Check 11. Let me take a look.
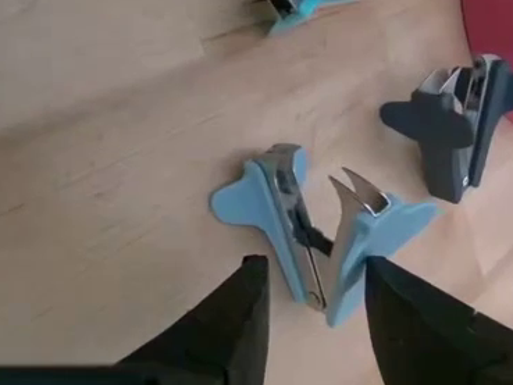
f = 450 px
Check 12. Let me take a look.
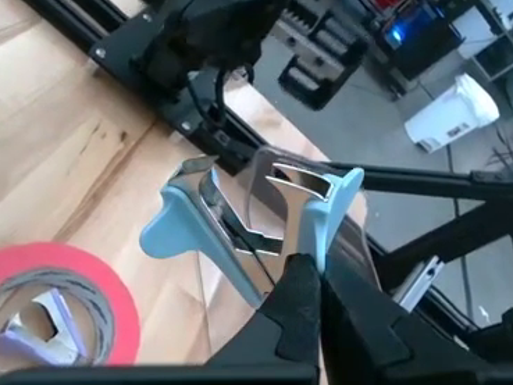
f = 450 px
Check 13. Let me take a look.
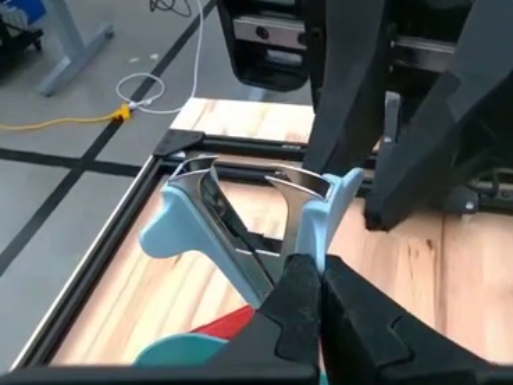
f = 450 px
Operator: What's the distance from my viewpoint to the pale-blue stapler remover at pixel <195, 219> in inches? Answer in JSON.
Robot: {"estimate_in": 5.0}
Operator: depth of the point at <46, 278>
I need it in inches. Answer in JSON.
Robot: {"estimate_in": 66.1}
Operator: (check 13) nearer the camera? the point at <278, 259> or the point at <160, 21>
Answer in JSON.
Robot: {"estimate": "point at <278, 259>"}
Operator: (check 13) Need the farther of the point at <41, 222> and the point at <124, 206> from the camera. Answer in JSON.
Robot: {"estimate": "point at <41, 222>"}
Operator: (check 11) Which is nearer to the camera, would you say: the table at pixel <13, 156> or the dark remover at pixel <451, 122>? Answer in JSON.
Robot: {"estimate": "table"}
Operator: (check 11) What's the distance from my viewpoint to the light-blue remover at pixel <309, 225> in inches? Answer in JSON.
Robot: {"estimate_in": 5.2}
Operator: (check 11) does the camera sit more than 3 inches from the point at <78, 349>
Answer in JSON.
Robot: {"estimate": true}
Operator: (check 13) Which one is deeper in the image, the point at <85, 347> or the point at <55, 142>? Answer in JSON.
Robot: {"estimate": "point at <55, 142>"}
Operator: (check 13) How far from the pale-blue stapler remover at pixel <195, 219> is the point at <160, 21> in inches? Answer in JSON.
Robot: {"estimate_in": 126.2}
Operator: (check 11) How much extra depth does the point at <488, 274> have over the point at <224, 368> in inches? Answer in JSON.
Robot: {"estimate_in": 5.8}
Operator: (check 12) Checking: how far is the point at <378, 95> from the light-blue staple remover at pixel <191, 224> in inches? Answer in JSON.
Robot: {"estimate_in": 147.9}
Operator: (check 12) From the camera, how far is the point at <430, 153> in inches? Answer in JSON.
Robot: {"estimate_in": 146.6}
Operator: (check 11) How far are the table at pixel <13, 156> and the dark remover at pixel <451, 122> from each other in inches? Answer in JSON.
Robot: {"estimate_in": 5.1}
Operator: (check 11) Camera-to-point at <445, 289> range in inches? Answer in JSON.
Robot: {"estimate_in": 7.4}
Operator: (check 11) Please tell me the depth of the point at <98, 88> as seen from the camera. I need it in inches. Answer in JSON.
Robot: {"estimate_in": 4.4}
